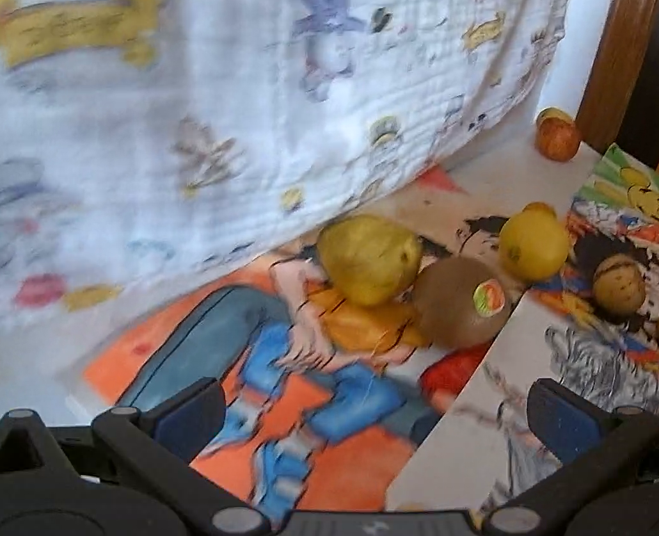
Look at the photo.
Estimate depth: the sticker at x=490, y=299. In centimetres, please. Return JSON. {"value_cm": 24.7}
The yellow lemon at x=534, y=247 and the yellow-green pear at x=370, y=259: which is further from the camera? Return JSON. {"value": "yellow lemon"}
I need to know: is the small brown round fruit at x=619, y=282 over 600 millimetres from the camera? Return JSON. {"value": false}
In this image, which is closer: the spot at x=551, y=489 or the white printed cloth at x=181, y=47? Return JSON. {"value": "spot at x=551, y=489"}
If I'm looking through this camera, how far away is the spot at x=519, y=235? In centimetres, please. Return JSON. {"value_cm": 32.1}
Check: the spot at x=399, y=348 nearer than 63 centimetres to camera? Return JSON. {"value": true}
